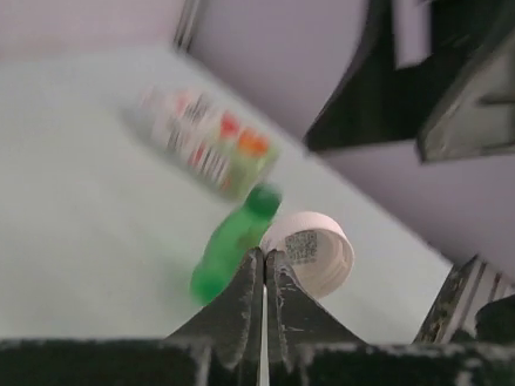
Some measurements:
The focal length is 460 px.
[request] A gripper starting at the camera moves straight at a fixed speed. Which of the green cap seen at x=263, y=200 or the white cap seen at x=316, y=244 takes less time to reach?
[reply] the white cap
[request] If the green cap seen at x=263, y=200 and the white cap seen at x=316, y=244 were towed in a line straight toward the camera, would the white cap seen at x=316, y=244 be in front?
[reply] yes
